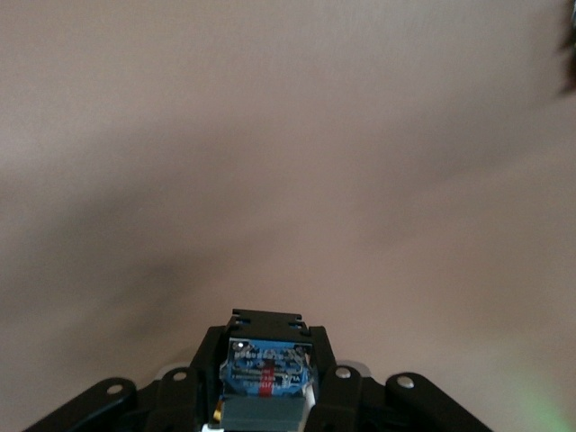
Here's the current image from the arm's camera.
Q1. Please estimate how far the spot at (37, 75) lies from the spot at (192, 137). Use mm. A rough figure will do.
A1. 125 mm

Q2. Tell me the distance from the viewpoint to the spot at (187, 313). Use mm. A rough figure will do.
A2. 363 mm

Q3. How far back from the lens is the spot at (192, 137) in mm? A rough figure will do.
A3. 298 mm

